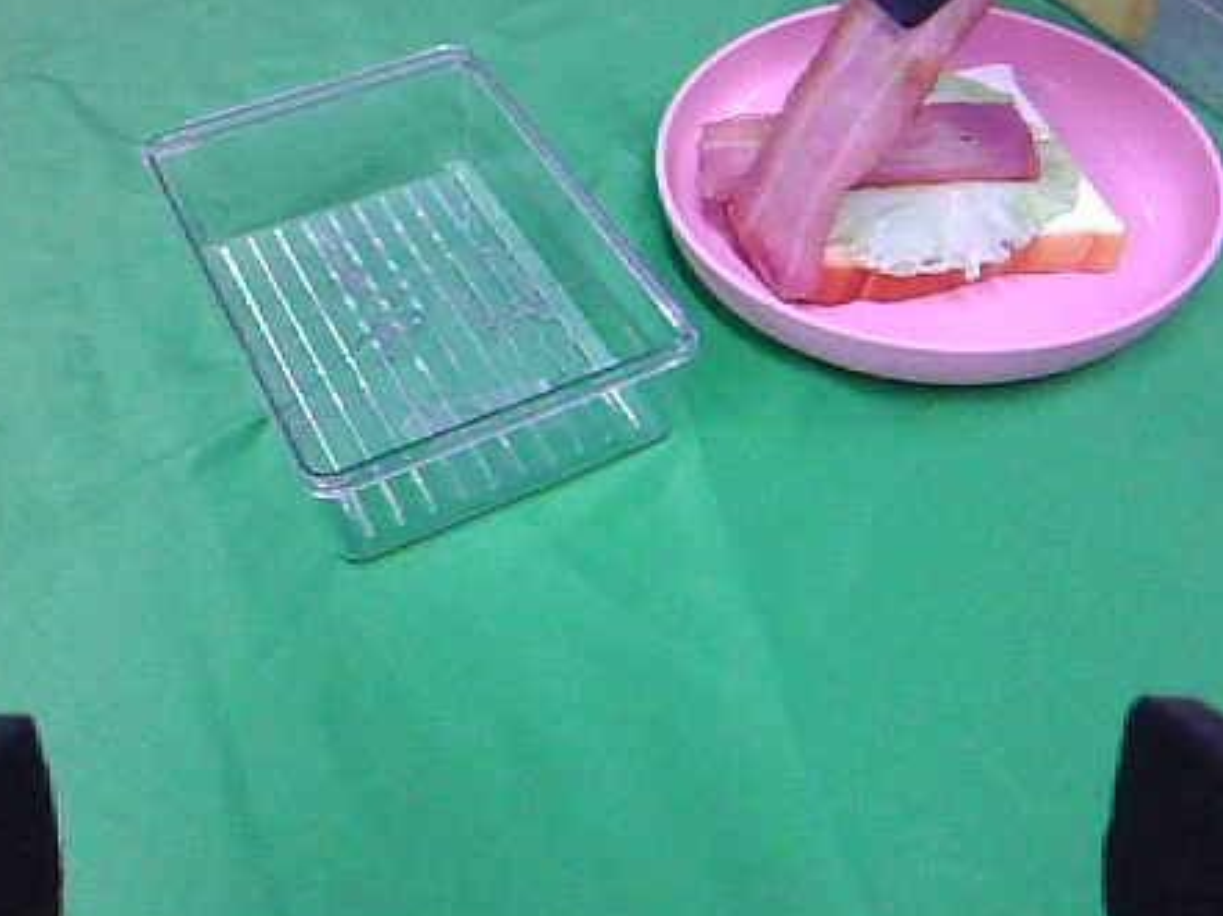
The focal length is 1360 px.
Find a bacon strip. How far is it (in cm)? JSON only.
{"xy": [870, 76], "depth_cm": 45.5}
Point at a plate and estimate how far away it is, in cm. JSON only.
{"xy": [1022, 325], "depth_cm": 49.5}
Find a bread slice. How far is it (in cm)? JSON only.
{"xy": [906, 242], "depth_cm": 49.6}
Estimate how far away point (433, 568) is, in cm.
43.8
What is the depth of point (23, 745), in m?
0.114
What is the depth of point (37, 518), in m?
0.455
